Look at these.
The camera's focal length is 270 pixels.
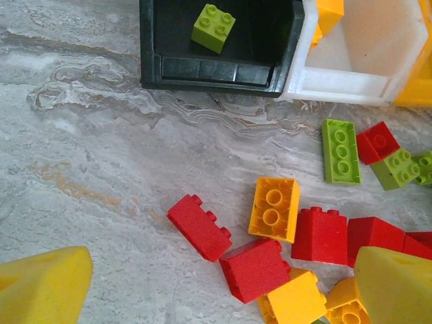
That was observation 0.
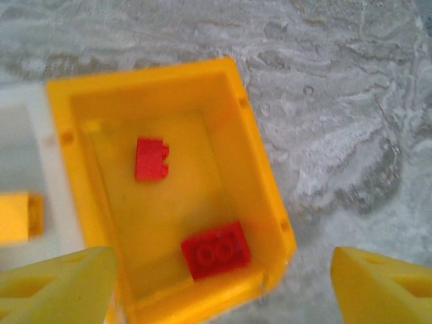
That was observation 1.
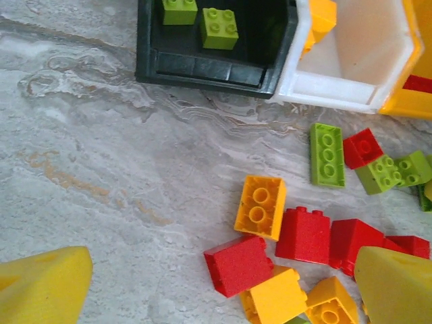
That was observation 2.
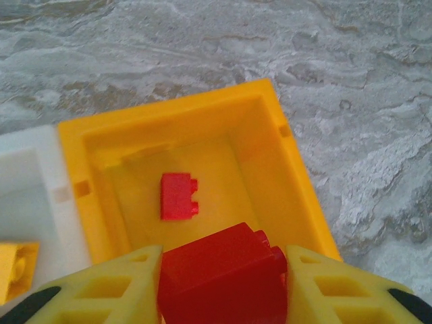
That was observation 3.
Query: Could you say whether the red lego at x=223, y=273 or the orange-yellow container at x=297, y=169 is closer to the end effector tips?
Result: the red lego
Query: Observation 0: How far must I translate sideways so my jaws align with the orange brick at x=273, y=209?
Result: 40 mm right
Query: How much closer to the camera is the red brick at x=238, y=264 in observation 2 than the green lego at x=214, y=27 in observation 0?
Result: 58 mm
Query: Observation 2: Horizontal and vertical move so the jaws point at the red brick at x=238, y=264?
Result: 11 mm right, then 76 mm down
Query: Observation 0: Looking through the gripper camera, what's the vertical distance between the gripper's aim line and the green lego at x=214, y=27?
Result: 79 mm up
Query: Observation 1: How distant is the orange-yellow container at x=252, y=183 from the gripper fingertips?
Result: around 102 mm
